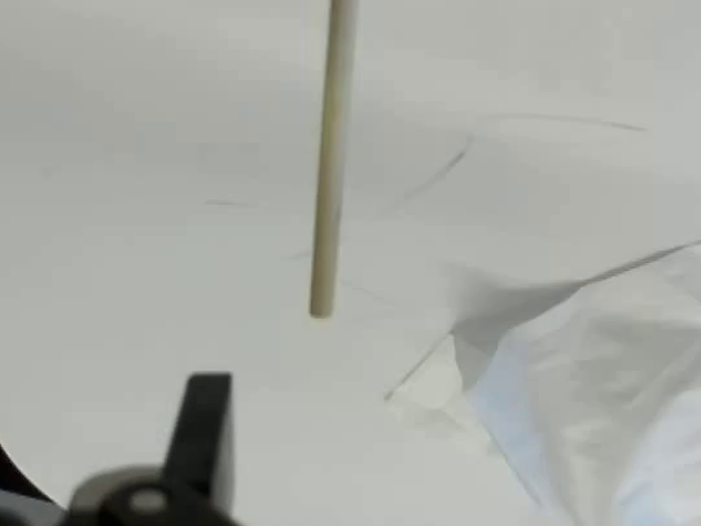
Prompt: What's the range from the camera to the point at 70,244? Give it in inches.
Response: 14.2

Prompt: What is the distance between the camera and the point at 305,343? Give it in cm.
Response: 38.7

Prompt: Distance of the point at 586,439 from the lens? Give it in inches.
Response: 13.6

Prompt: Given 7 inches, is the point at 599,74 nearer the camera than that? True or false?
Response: False.

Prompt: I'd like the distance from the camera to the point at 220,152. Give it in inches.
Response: 12.2

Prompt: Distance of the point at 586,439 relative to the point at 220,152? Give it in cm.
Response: 16.6

